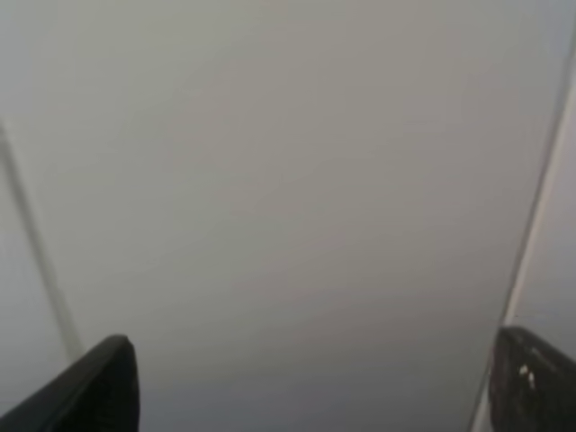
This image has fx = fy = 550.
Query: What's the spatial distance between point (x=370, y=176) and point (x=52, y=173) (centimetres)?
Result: About 22.3 centimetres
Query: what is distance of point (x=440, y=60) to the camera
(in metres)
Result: About 0.369 metres
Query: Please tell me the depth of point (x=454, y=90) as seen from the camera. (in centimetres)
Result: About 38.3 centimetres
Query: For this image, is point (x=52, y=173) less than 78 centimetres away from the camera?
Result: Yes
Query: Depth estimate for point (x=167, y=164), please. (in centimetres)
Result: About 37.9 centimetres
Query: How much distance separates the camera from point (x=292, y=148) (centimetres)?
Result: About 38.8 centimetres
